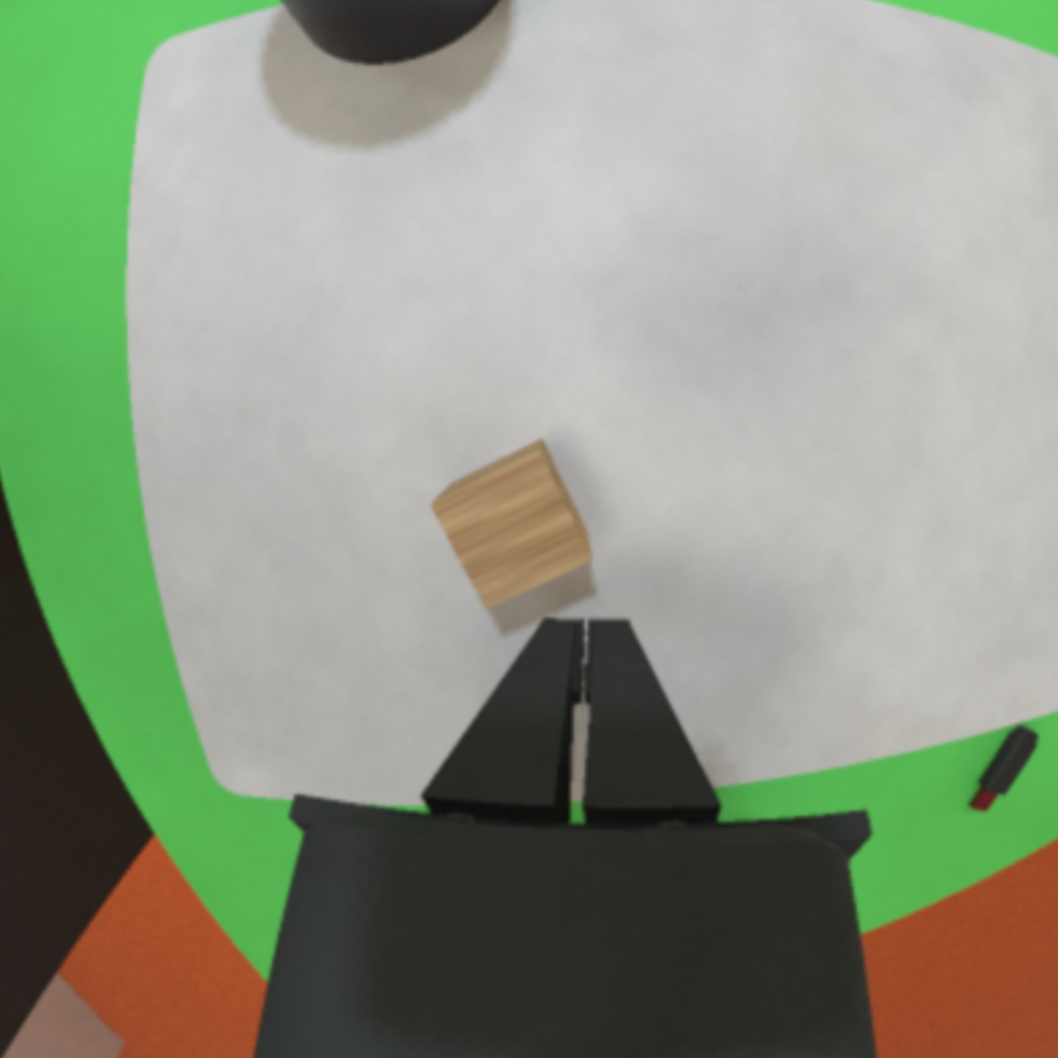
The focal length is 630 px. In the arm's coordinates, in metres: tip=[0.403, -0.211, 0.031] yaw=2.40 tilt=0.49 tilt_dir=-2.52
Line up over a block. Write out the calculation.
Block: at (512, 523)
Going straight down, the gripper lands at: (578, 557)
Error right in the image ~ -0.019 m
Error up in the image ~ 0.019 m
Image right, in the arm's axes = (cos(yaw), sin(yaw)) = (cos(2.40), sin(2.40)) = (-0.737, 0.675)
Image up, in the arm's axes = (-sin(yaw), cos(yaw)) = (-0.675, -0.737)
Move = error right * image right + error up * image up = -0.019 * (-0.737, 0.675) + 0.019 * (-0.675, -0.737) = (0.001, -0.027) m
Goal = tip + move = (0.403, -0.211) + (0.001, -0.027) = (0.404, -0.238) m
Distance to move = sqrt(0.001**2 + (-0.027)**2) = 0.027 m
Already lined up (within 0.02 m)? 0.027 >= 0.02, so no
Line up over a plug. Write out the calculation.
Plug: at (1004, 768)
Going straight down, the gripper lands at: (578, 557)
Error right in the image ~ 0.189 m
Error up in the image ~ -0.110 m
Image right, in the arm's axes = (cos(yaw), sin(yaw)) = (cos(2.40), sin(2.40)) = (-0.737, 0.675)
Image up, in the arm's axes = (-sin(yaw), cos(yaw)) = (-0.675, -0.737)
Move = error right * image right + error up * image up = 0.189 * (-0.737, 0.675) + (-0.110) * (-0.675, -0.737) = (-0.065, 0.209) m
Goal = tip + move = (0.403, -0.211) + (-0.065, 0.209) = (0.338, -0.002) m
Distance to move = sqrt((-0.065)**2 + 0.209**2) = 0.219 m
Already lined up (within 0.02 m)? 0.219 >= 0.02, so no
